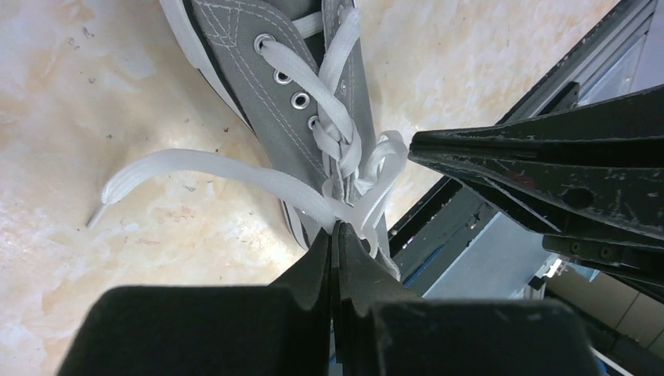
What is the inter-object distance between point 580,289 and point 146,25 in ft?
15.721

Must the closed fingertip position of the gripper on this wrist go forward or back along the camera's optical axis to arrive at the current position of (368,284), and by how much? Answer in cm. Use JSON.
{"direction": "back", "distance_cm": 6.6}

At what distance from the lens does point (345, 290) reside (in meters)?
0.080

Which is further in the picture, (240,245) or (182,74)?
(240,245)

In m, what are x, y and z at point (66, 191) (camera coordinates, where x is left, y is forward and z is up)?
(0.129, 0.159, -0.002)

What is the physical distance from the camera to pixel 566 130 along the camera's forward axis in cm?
12.6

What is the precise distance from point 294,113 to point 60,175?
112 mm

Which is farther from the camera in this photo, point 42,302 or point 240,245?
point 240,245

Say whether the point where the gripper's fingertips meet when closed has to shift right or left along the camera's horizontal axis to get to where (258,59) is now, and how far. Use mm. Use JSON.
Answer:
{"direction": "left", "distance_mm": 34}

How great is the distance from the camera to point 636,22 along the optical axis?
19.42 inches

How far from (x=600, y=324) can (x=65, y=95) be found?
4.975 metres

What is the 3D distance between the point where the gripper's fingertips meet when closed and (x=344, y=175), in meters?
0.034

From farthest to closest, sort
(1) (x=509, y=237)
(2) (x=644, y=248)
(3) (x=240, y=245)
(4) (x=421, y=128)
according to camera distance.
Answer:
(1) (x=509, y=237) → (4) (x=421, y=128) → (3) (x=240, y=245) → (2) (x=644, y=248)

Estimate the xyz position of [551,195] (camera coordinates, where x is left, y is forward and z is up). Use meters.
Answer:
(-0.079, 0.124, -0.003)

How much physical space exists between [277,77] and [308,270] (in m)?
0.095

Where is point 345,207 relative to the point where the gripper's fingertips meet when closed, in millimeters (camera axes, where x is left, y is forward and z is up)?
(-4, 14, 10)

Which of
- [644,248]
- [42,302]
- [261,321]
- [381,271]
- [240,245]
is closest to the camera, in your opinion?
[261,321]

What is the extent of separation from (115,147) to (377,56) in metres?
0.170

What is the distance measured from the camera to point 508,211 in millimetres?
174

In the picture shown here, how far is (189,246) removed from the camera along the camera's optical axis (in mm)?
213

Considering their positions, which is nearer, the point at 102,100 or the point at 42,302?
the point at 102,100

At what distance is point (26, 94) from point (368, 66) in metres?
0.184

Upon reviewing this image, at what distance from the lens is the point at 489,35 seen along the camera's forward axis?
11.89 inches

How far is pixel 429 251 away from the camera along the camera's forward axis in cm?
41.1

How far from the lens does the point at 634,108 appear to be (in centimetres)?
11.1

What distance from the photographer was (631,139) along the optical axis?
0.109 m

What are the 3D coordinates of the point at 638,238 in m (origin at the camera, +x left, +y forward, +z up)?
(-0.103, 0.114, -0.017)
